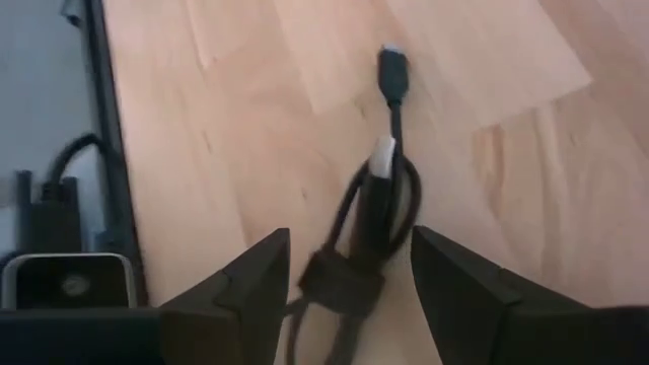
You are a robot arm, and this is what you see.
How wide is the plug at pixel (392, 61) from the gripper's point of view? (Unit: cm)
1.1 cm

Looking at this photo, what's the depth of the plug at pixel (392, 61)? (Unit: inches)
5.0 in

